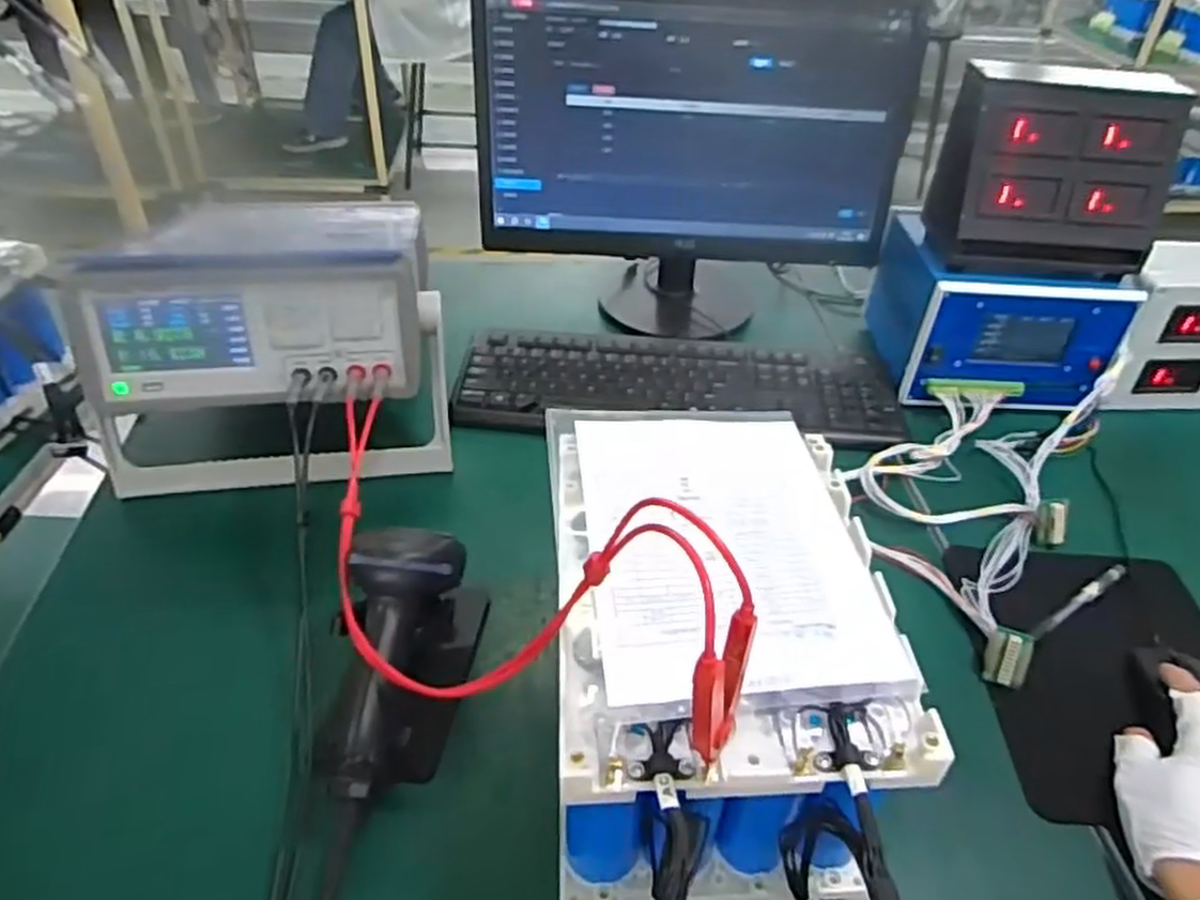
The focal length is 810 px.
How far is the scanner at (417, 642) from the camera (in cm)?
50.8
